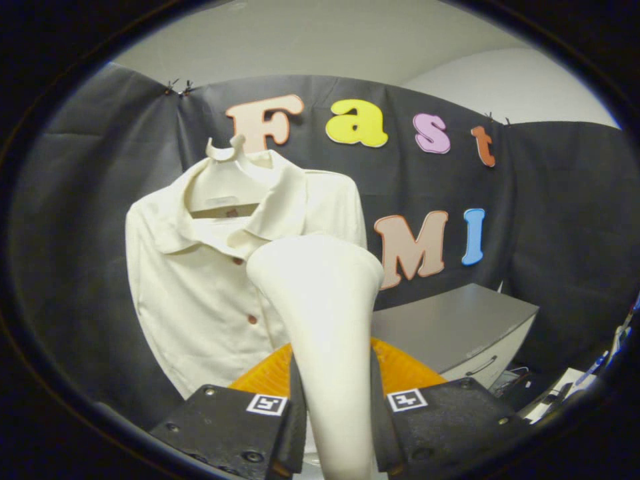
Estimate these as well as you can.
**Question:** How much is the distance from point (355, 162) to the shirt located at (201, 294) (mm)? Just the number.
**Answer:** 640

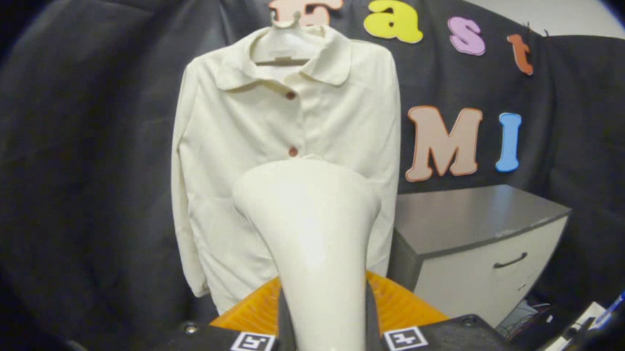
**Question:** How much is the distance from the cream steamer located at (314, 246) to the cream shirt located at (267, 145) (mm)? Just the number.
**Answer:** 270

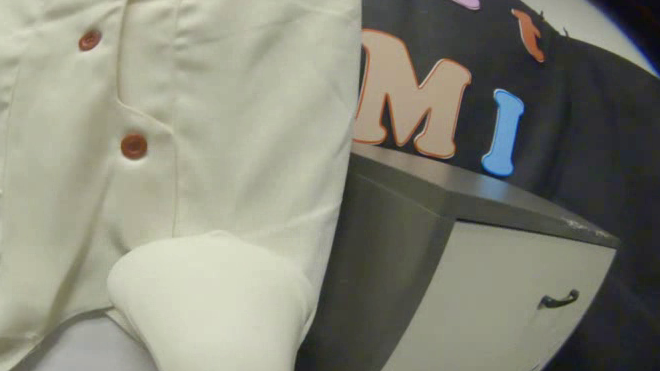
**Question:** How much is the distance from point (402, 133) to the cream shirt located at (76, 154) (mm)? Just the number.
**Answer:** 661

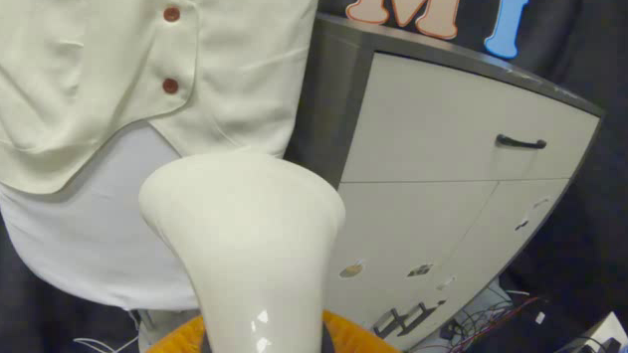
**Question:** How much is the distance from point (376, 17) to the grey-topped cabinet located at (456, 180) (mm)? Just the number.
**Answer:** 535

